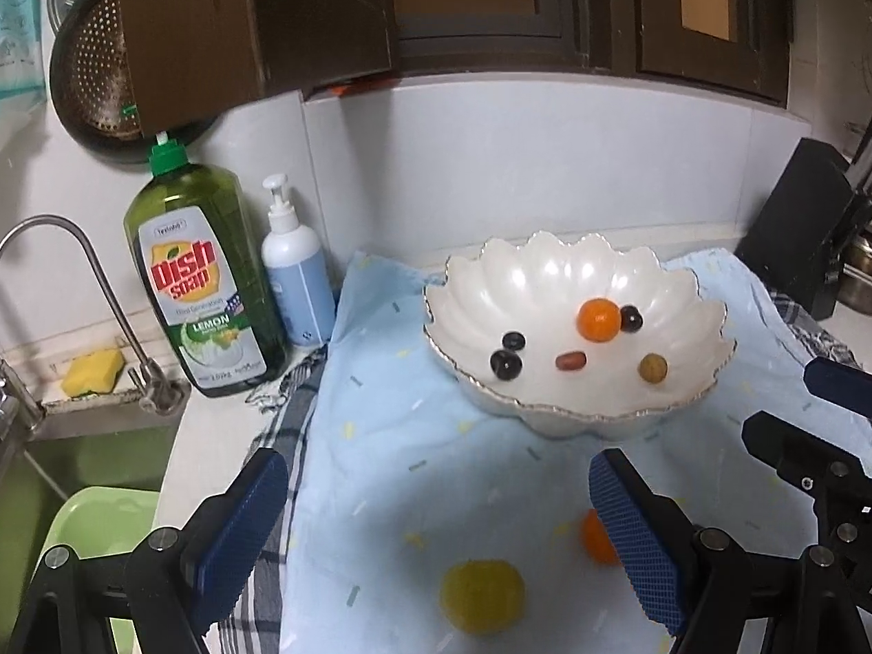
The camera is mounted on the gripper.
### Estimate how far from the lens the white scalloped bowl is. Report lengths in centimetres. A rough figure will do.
38

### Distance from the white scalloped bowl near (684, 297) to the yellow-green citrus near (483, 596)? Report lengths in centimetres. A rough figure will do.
35

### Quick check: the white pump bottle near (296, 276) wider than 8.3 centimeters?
Nope.

